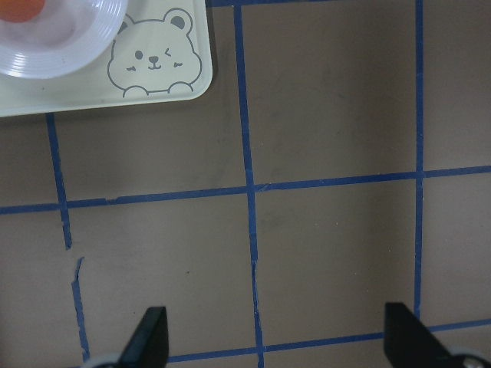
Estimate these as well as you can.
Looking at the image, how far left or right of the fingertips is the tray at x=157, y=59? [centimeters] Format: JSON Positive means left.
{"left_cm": 12.4}

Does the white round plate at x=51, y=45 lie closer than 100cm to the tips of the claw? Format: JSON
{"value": true}

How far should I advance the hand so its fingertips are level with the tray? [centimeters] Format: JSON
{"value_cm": 30.5}

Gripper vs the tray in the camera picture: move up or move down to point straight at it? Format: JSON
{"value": "up"}

